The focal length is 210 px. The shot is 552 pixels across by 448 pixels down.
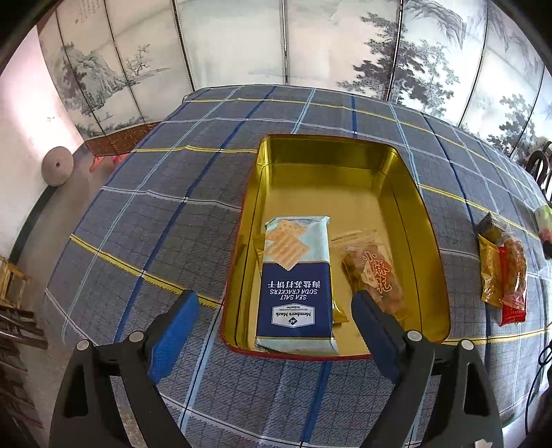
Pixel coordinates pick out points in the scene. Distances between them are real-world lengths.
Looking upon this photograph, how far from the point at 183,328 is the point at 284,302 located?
78 millimetres

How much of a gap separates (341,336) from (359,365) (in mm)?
32

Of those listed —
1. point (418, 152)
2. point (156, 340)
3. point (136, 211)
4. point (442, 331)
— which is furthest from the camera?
point (418, 152)

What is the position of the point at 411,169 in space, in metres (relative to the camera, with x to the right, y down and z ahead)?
(0.214, -0.102, 0.275)

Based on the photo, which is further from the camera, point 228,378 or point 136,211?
point 136,211

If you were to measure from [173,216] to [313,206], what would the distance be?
170mm

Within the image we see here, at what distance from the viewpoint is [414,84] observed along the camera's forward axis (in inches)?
24.84

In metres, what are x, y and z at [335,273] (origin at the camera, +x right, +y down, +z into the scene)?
(0.057, 0.037, 0.193)

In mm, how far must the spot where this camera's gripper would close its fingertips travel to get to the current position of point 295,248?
50

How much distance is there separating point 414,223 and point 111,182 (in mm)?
470

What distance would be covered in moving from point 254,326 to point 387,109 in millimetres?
536

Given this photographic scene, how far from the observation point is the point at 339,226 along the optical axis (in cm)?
22.2

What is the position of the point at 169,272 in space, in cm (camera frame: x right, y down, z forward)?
(-11.1, 4.0, 20.1)

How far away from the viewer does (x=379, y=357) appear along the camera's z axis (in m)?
0.069

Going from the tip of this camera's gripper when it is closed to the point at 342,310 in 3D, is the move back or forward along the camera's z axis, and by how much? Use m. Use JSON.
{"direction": "forward", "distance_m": 0.041}

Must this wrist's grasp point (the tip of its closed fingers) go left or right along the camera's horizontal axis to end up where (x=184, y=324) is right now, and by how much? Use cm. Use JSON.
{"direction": "left", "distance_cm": 4.2}

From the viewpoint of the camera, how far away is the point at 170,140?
0.347 metres

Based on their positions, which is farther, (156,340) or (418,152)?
(418,152)

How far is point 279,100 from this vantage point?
414mm

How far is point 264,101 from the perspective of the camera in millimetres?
415

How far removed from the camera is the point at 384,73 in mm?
643

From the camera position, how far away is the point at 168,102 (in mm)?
970

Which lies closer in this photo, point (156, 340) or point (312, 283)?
point (156, 340)

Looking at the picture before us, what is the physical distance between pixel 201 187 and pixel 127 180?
0.165 meters

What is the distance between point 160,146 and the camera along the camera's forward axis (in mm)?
341

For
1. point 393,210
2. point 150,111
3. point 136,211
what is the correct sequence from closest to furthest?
point 393,210, point 136,211, point 150,111

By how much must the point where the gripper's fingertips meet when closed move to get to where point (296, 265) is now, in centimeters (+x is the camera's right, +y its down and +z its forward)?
(1.7, -1.1, 3.2)
